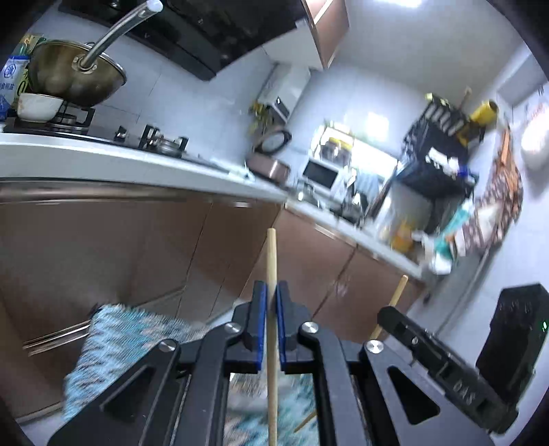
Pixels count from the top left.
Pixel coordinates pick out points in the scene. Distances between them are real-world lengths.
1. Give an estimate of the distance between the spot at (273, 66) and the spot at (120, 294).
162.3 cm
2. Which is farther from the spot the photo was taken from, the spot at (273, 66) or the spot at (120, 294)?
The spot at (273, 66)
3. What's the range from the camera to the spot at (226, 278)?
96.4 cm
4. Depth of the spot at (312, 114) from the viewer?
157.4 cm
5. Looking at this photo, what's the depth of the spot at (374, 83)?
135.0 cm
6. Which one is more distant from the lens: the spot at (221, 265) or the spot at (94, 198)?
The spot at (221, 265)
